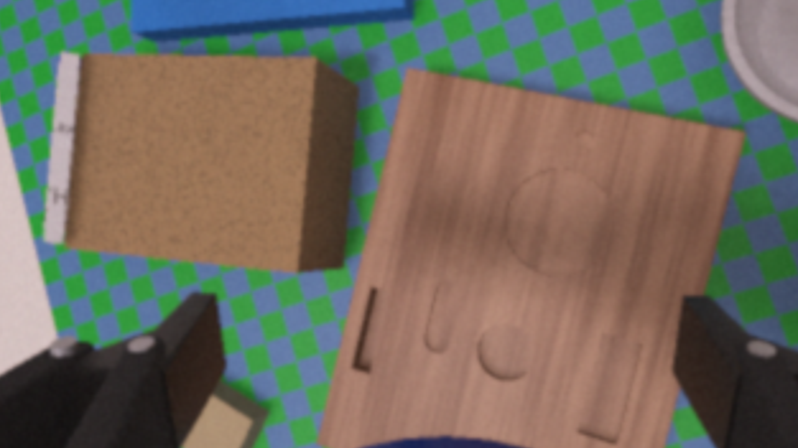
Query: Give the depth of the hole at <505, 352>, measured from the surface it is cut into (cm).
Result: 0.5 cm.
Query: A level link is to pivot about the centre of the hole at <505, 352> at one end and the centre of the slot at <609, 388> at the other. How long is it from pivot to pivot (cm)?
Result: 4.1 cm.
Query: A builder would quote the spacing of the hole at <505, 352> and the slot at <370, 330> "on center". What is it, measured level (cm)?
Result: 5.7 cm.
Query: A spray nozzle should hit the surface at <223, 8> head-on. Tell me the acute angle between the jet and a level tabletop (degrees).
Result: 89°.
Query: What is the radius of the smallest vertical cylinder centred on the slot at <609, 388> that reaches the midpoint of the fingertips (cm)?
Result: 5.1 cm.
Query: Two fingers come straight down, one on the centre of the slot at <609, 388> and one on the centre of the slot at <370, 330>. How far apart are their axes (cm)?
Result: 9.8 cm.
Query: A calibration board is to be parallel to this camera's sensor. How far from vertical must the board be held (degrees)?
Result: 73°.
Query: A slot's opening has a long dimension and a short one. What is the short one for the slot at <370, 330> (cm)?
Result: 0.9 cm.
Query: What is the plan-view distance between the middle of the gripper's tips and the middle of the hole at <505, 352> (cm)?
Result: 2.2 cm.
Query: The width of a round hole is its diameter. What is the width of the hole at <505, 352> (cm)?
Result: 2.3 cm.
